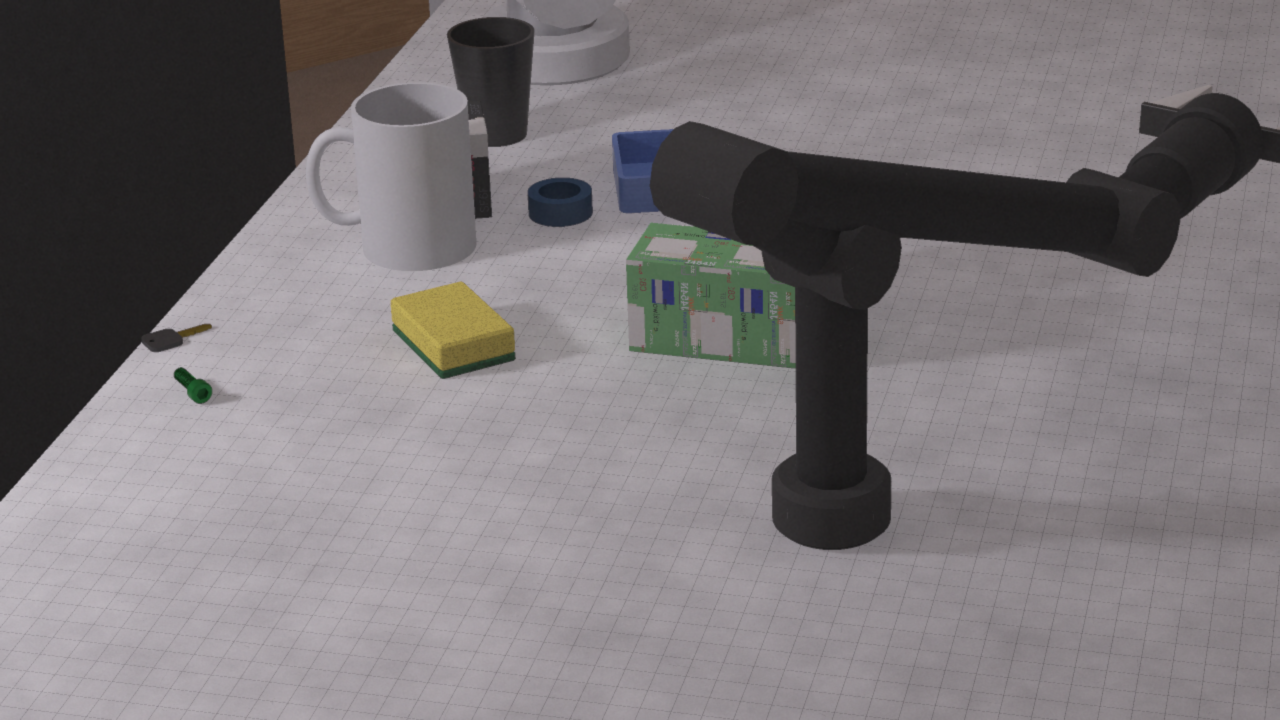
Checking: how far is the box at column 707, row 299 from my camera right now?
6.2 ft
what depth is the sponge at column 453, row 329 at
6.2 ft
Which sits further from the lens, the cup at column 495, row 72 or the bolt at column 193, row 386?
the cup
